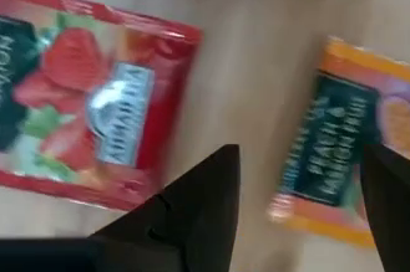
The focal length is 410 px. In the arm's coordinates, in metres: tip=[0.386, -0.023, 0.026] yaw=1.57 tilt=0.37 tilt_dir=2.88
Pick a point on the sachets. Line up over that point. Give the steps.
Sachets: pixel (65, 90)
Where the gripper would land: (288, 150)
Error right in the picture ≈ -0.072 m
Error up in the picture ≈ 0.021 m
Picture right, in the arm's axes = (cos(yaw), sin(yaw)) = (cos(1.57), sin(1.57)) = (0.001, 1.000)
Picture up, in the arm's axes = (-sin(yaw), cos(yaw)) = (-1.000, 0.001)
Move = error right × picture right + error up × picture up = -0.072 × (0.001, 1.000) + 0.021 × (-1.000, 0.001) = (-0.021, -0.072) m
New position = tip + move = (0.386, -0.023) + (-0.021, -0.072) = (0.365, -0.095) m
Distance to move = √((-0.021)² + (-0.072)²) = 0.075 m
Lined up before moving (within 0.02 m)? 0.075 ≥ 0.02, so no
